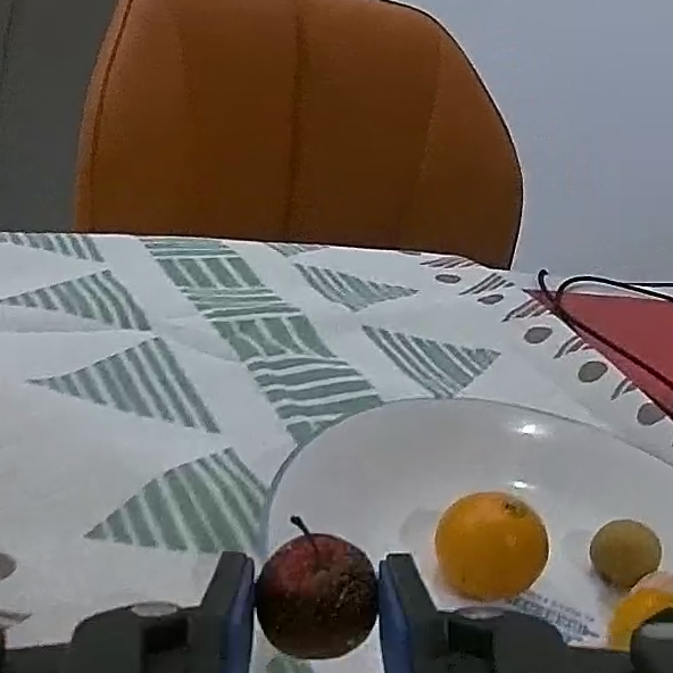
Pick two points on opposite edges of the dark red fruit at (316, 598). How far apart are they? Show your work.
Actual size ~ 2.1 cm
Endpoints: (285, 651), (349, 544)
Size in pixels = sqrt((349 - 285)**2 + (651 - 544)**2) = 125 px
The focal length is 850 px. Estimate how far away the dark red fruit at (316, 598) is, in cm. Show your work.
Depth = focal length * actual size / size in pixels = 850 * 2.1 / 125 = 14.3 cm
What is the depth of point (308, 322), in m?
0.442
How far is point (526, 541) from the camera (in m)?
0.274
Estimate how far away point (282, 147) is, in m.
0.786
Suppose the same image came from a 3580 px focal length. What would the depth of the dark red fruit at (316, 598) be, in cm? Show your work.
Depth = focal length * actual size / size in pixels = 3580 * 2.1 / 125 = 60.1 cm
